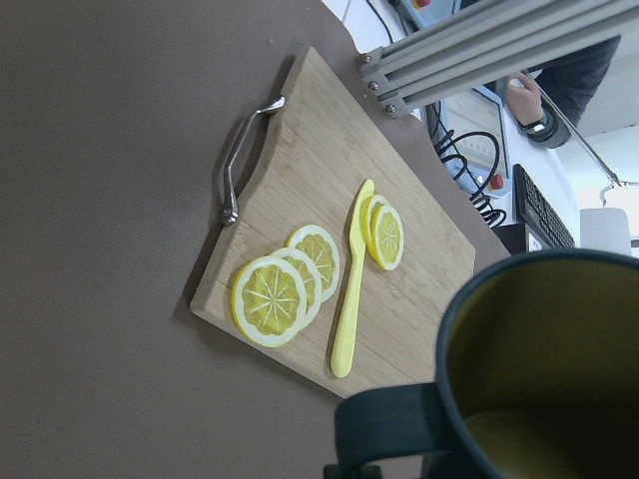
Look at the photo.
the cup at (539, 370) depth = 16 centimetres.
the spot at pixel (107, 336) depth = 24 centimetres.
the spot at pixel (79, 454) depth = 23 centimetres.
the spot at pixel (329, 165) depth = 38 centimetres.
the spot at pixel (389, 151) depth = 45 centimetres.
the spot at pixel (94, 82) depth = 26 centimetres.
